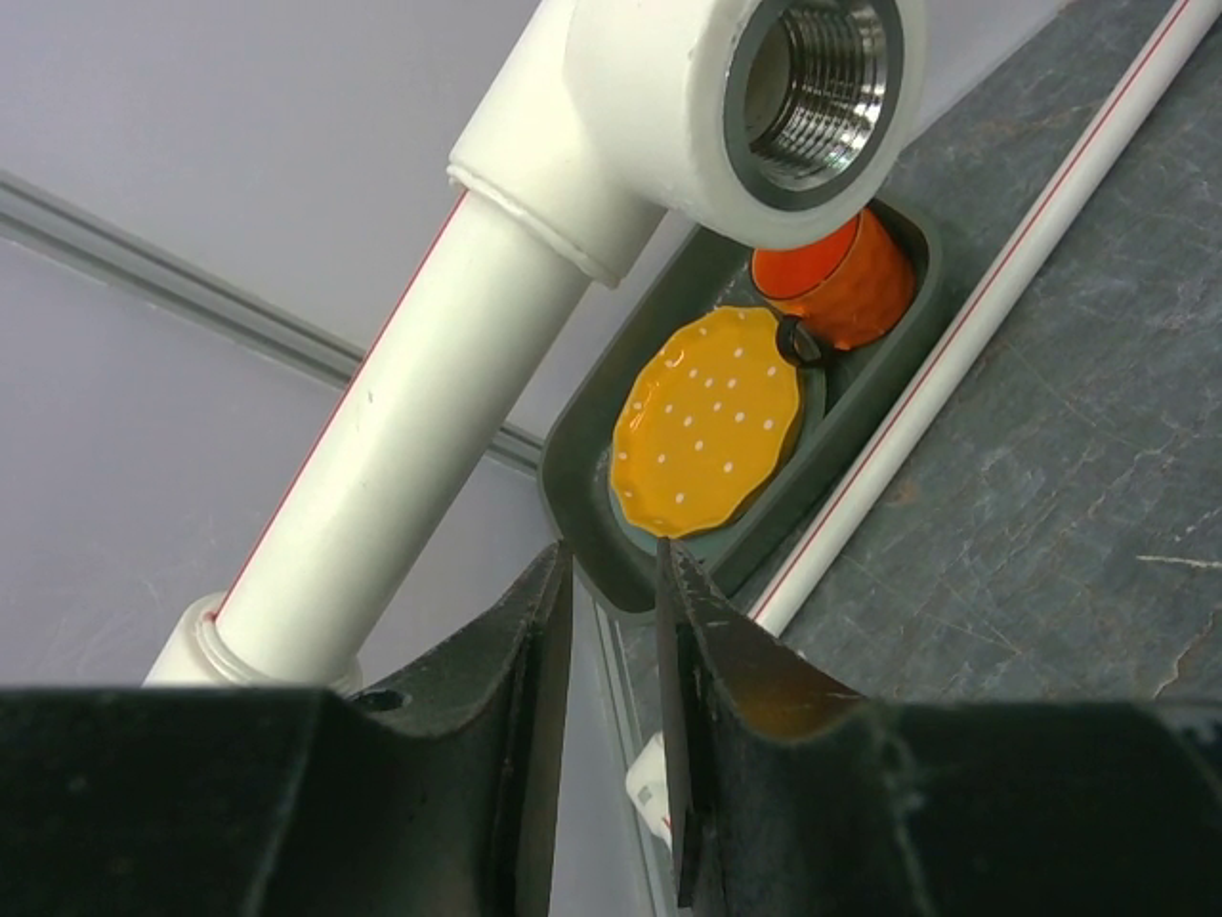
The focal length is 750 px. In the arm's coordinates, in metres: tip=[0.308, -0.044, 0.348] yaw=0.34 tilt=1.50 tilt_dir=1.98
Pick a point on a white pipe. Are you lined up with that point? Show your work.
White pipe: pixel (485, 306)
Going straight down, the gripper lands at: (1120, 782)
Offset right in the picture ≈ 0.016 m (measured in the arm's xy plane; from this camera angle, the point appears left of the landing spot)
Offset up in the picture ≈ 0.024 m
Picture right, in the arm's axes = (cos(yaw), sin(yaw)) = (cos(0.34), sin(0.34)) = (0.943, 0.333)
Picture up, in the arm's axes = (-sin(yaw), cos(yaw)) = (-0.333, 0.943)
Move = offset right · picture right + offset up · picture up = 0.016 · (0.943, 0.333) + 0.024 · (-0.333, 0.943) = (0.007, 0.028) m
Target = tip + move = (0.308, -0.044) + (0.007, 0.028) = (0.315, -0.016) m
Distance to move = √(0.007² + 0.028²) = 0.029 m
Lined up (within 0.02 m)? 0.029 ≥ 0.02, so no
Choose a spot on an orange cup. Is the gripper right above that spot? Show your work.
Orange cup: pixel (850, 281)
Going straight down, the gripper lands at: (1120, 782)
Offset right in the picture ≈ -0.037 m
Offset up in the picture ≈ 0.300 m
Picture right, in the arm's axes = (cos(yaw), sin(yaw)) = (cos(0.34), sin(0.34)) = (0.943, 0.333)
Picture up, in the arm's axes = (-sin(yaw), cos(yaw)) = (-0.333, 0.943)
Move = offset right · picture right + offset up · picture up = -0.037 · (0.943, 0.333) + 0.300 · (-0.333, 0.943) = (-0.135, 0.271) m
Target = tip + move = (0.308, -0.044) + (-0.135, 0.271) = (0.173, 0.227) m
Distance to move = √((-0.135)² + 0.271²) = 0.303 m
Lined up (within 0.02 m)? 0.303 ≥ 0.02, so no
